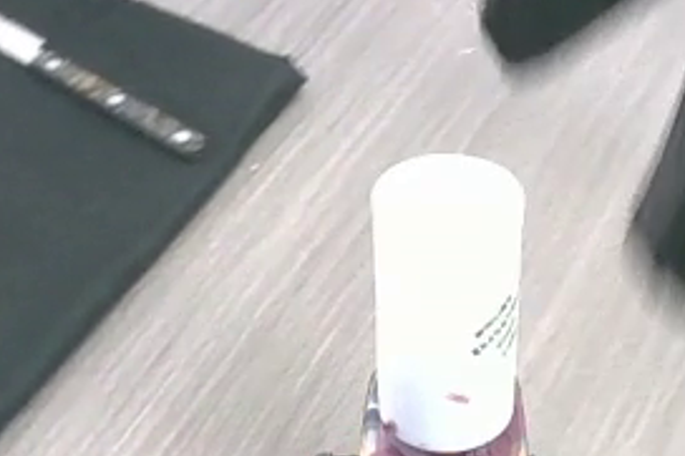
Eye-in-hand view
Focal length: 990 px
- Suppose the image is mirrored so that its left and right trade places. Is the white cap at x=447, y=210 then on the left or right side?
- Left.
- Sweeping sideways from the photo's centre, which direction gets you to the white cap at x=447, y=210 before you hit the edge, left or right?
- Right.
